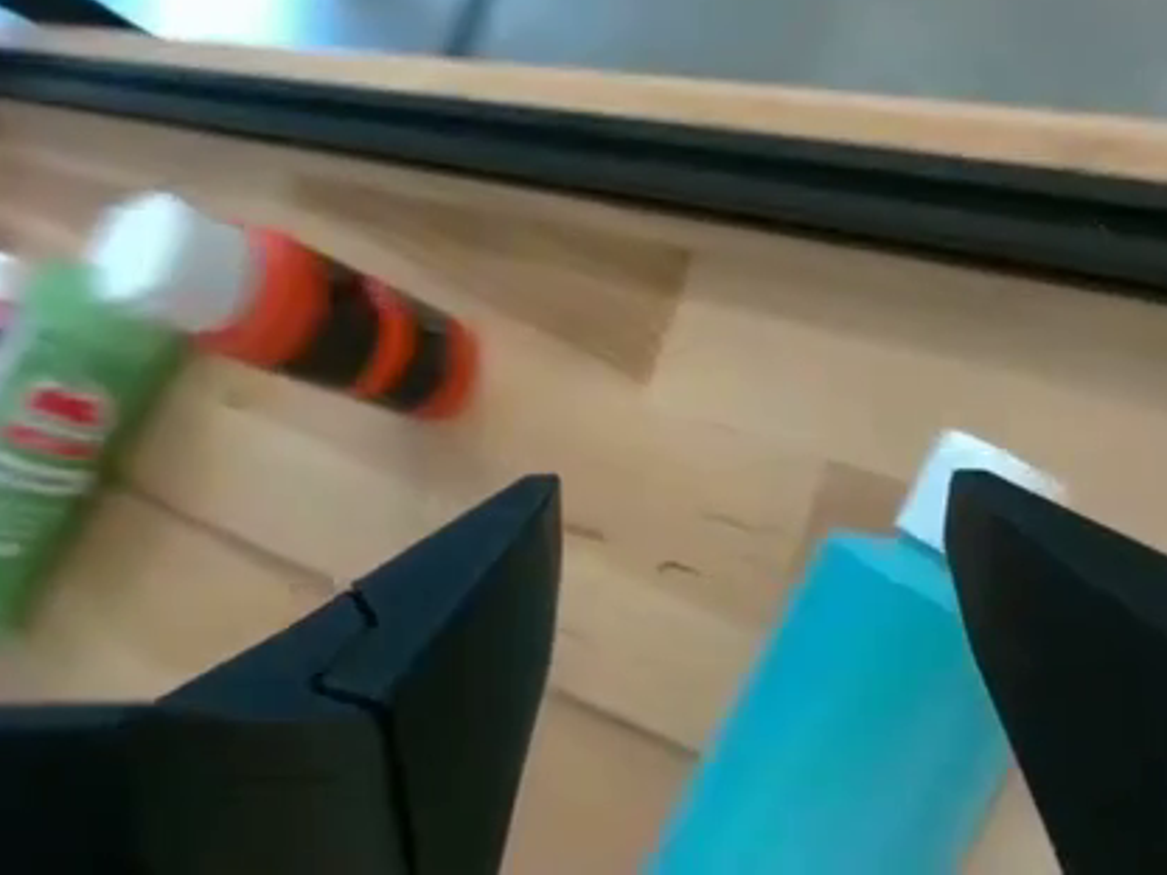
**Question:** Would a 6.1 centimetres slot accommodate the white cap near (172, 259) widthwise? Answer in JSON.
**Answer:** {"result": true}

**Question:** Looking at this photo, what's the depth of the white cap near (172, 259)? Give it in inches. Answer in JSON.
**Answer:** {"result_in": 7.5}

